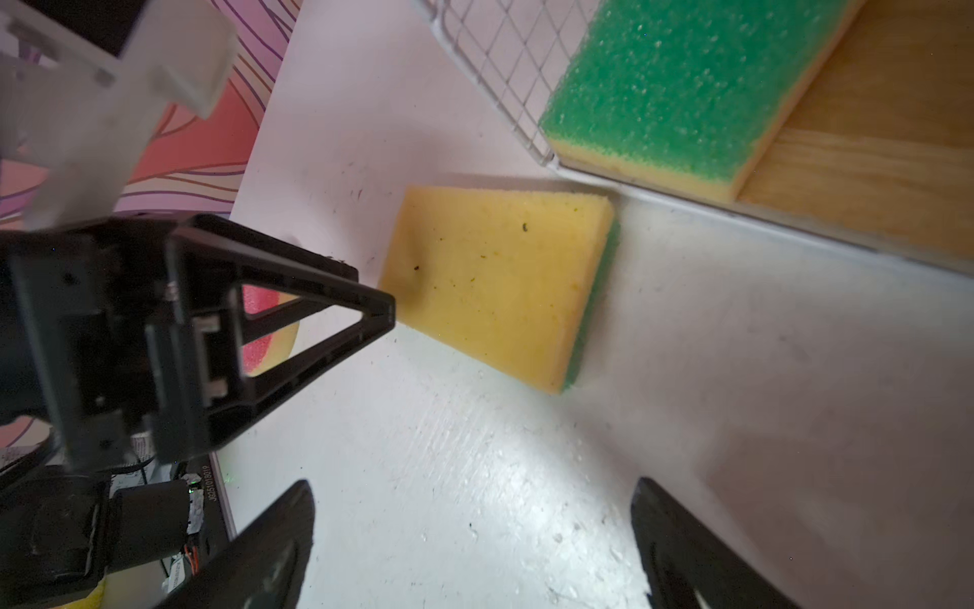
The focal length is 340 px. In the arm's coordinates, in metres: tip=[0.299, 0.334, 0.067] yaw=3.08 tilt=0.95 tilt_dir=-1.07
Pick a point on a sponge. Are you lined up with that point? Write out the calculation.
Sponge: at (492, 269)
Where the gripper would land if lowered straight down: (555, 473)
Offset right in the picture ≈ -0.018 m
Offset up in the picture ≈ 0.081 m
Picture right, in the arm's axes = (cos(yaw), sin(yaw)) = (cos(3.08), sin(3.08)) = (-0.998, 0.062)
Picture up, in the arm's axes = (-sin(yaw), cos(yaw)) = (-0.062, -0.998)
Move = offset right * picture right + offset up * picture up = -0.018 * (-0.998, 0.062) + 0.081 * (-0.062, -0.998) = (0.013, -0.082) m
New position = tip + move = (0.299, 0.334) + (0.013, -0.082) = (0.312, 0.252) m
Distance to move = sqrt(0.013^2 + (-0.082)^2) = 0.083 m
Lined up (within 0.02 m)? 0.083 >= 0.02, so no
